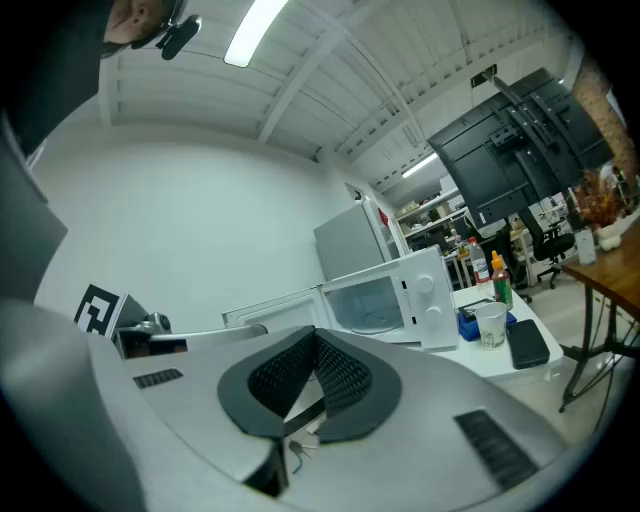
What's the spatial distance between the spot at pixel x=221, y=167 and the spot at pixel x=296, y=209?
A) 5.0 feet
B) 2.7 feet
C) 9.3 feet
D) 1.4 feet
B
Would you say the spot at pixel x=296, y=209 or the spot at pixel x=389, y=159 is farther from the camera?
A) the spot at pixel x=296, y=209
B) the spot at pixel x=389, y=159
B
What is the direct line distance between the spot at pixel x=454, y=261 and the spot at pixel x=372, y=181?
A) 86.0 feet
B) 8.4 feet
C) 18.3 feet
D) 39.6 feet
B
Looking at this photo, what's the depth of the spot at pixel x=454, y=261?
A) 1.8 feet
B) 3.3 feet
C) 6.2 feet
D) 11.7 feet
C
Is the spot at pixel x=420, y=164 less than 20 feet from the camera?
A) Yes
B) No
A
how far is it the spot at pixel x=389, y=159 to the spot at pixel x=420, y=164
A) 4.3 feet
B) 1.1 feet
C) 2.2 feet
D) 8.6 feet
C
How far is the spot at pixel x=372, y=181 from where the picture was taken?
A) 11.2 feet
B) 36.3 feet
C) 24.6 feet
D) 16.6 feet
A
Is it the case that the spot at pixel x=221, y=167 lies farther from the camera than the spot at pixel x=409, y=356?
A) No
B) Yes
B
